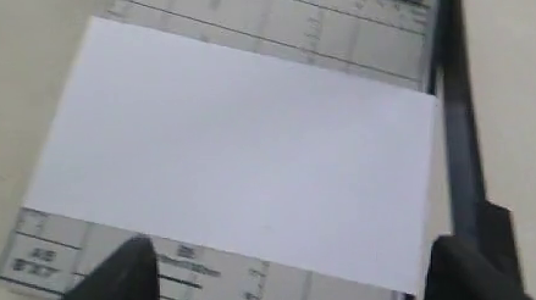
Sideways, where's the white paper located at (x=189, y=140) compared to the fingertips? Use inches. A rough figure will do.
Left by 2 in.
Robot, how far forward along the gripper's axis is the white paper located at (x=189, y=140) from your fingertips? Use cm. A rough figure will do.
17 cm.
